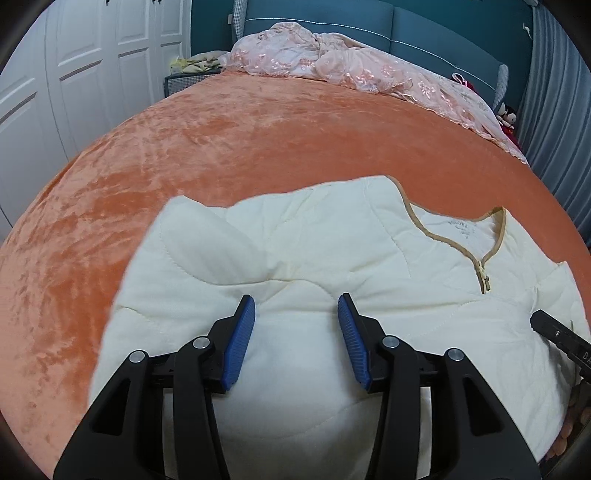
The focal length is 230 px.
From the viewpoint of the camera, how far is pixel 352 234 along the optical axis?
0.16 meters

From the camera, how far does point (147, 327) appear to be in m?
0.10

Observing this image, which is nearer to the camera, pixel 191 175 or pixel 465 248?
pixel 465 248

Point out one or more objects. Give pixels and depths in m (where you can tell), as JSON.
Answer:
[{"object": "blue headboard", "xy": [388, 22]}, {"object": "crumpled pink lacy cover", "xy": [351, 70], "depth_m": 0.744}, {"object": "puffy cream jacket", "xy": [332, 251], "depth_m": 0.152}, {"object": "orange blanket", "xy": [229, 147], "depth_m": 0.282}]

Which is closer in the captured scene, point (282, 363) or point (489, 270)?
point (282, 363)

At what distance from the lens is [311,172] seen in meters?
0.26

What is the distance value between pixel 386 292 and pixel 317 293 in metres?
0.04

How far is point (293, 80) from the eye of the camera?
0.72 meters

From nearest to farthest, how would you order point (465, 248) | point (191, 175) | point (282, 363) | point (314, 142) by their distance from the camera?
point (282, 363) < point (465, 248) < point (191, 175) < point (314, 142)

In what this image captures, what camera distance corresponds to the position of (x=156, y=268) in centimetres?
11.6

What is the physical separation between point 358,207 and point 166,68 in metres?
1.70

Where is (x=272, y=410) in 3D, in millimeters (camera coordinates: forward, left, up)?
(78, 10, -73)

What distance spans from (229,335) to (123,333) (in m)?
0.07

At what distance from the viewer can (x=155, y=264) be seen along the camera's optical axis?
0.385ft

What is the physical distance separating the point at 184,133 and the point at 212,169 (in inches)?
5.57

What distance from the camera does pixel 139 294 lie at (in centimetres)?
10.5

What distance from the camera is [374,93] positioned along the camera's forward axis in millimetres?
739

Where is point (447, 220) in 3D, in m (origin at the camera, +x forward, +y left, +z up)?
(0.209, -0.167, 0.022)
